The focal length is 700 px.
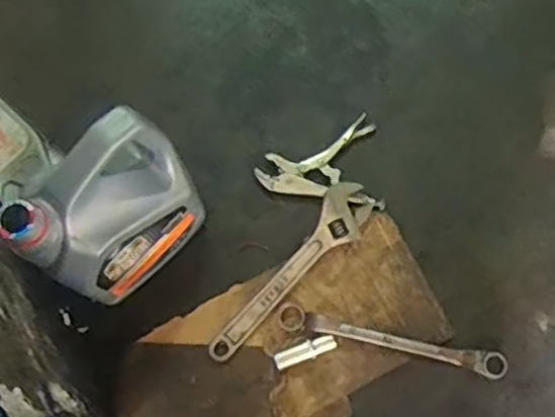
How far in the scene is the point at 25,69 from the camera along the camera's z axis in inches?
50.66

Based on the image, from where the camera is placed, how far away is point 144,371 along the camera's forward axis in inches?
35.49

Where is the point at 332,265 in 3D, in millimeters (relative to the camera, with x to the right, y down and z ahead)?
(73, 76, 932)

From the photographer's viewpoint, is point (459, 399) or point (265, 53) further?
point (265, 53)

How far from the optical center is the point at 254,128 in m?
1.002

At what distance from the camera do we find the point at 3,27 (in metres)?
1.180

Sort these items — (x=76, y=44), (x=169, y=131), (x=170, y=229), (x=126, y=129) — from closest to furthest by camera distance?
(x=126, y=129), (x=170, y=229), (x=169, y=131), (x=76, y=44)

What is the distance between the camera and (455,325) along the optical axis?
2.985 feet

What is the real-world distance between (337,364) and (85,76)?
0.783 m

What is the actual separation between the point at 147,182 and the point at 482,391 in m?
0.493

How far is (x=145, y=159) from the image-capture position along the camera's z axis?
0.797 metres

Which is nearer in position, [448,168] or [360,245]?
[360,245]

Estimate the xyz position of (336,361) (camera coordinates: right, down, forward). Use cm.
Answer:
(7.6, 19.8, 90.3)

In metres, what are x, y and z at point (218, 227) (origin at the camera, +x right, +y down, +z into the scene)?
(-0.079, 0.025, 0.955)

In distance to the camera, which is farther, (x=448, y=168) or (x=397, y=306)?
(x=448, y=168)

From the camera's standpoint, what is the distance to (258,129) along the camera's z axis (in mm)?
1001

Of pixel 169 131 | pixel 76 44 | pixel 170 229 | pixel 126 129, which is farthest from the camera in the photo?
pixel 76 44

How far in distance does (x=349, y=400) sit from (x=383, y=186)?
1.035 ft

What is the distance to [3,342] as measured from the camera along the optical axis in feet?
2.246

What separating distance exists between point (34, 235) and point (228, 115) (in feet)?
1.274

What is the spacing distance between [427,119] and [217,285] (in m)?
0.381

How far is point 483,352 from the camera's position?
2.881 feet

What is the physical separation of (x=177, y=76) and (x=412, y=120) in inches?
13.55
